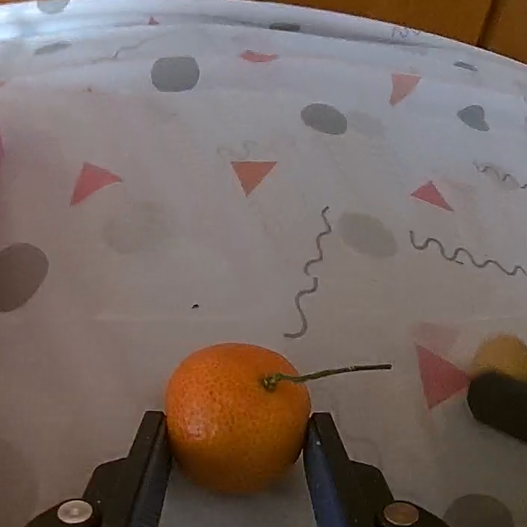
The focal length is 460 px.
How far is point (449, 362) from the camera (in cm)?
16.0
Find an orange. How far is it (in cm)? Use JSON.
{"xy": [237, 435], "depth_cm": 10.3}
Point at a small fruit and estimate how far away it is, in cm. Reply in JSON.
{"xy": [502, 354], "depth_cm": 13.8}
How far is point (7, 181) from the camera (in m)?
0.193
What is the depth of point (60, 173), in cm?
19.9
